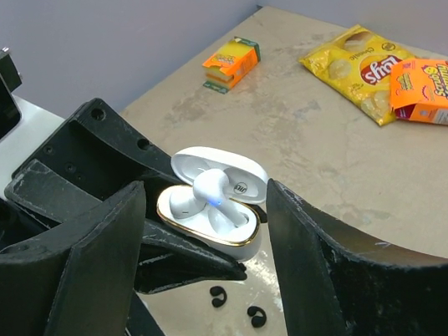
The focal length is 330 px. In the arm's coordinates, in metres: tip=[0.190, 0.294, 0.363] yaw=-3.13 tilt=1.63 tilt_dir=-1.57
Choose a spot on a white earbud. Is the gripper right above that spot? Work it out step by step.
White earbud: pixel (211, 185)
Going straight down, the gripper lands at: (204, 187)
Gap right in the image ≈ 0.004 m
Gap up in the image ≈ -0.001 m
Image right, in the arm's axes = (cos(yaw), sin(yaw)) = (cos(-3.13), sin(-3.13)) = (-1.000, -0.012)
Image up, in the arm's axes = (-sin(yaw), cos(yaw)) = (0.012, -1.000)
Move = gap right × image right + gap up × image up = 0.004 × (-1.000, -0.012) + (-0.001) × (0.012, -1.000) = (-0.004, 0.001) m
Goal = tip + move = (0.190, 0.294) + (-0.004, 0.001) = (0.186, 0.295) m
Distance to move = √((-0.004)² + 0.001²) = 0.004 m
Lined up (within 0.02 m)? 0.004 < 0.02, so yes
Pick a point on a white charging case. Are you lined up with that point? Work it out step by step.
White charging case: pixel (235, 241)
Going straight down, the gripper lands at: (204, 187)
Gap right in the image ≈ 0.010 m
Gap up in the image ≈ -0.019 m
Image right, in the arm's axes = (cos(yaw), sin(yaw)) = (cos(-3.13), sin(-3.13)) = (-1.000, -0.012)
Image up, in the arm's axes = (-sin(yaw), cos(yaw)) = (0.012, -1.000)
Move = gap right × image right + gap up × image up = 0.010 × (-1.000, -0.012) + (-0.019) × (0.012, -1.000) = (-0.010, 0.019) m
Goal = tip + move = (0.190, 0.294) + (-0.010, 0.019) = (0.180, 0.313) m
Distance to move = √((-0.010)² + 0.019²) = 0.021 m
Lined up (within 0.02 m)? 0.021 ≥ 0.02, so no
